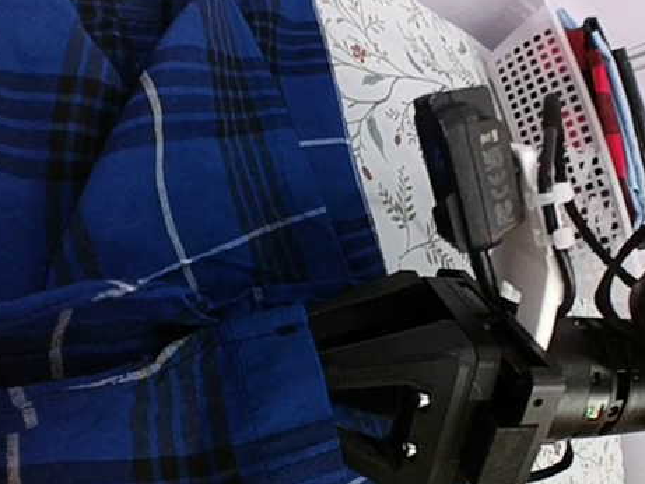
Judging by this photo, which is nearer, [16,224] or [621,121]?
[16,224]

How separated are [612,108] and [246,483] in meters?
0.396

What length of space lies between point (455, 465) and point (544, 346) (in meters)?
0.053

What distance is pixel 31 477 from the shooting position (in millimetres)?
100

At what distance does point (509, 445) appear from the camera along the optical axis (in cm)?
13.1

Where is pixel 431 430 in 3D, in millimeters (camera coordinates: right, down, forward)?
(34, 60, 141)

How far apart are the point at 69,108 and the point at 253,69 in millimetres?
100

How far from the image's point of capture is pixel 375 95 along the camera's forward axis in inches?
12.52

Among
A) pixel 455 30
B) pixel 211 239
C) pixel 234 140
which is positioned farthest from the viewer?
pixel 455 30

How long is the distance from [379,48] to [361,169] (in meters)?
0.118

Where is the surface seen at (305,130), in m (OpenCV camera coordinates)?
(-0.009, -0.058, 0.245)

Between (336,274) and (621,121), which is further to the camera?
(621,121)

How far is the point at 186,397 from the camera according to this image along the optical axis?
5.46 inches

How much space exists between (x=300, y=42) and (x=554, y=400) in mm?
232

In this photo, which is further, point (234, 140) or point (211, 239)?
point (234, 140)

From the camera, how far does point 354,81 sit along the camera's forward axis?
0.305 meters

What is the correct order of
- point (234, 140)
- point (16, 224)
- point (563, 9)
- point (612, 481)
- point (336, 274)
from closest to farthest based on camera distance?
point (16, 224) < point (234, 140) < point (336, 274) < point (563, 9) < point (612, 481)

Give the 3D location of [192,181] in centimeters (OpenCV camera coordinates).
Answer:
(-5.0, -2.3, 17.8)

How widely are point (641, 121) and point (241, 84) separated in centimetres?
34.3

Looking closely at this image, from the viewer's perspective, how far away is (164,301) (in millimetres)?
150

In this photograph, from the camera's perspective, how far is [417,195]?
32.2cm

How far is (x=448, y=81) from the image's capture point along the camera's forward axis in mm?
405

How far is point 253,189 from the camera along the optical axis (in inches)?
8.05
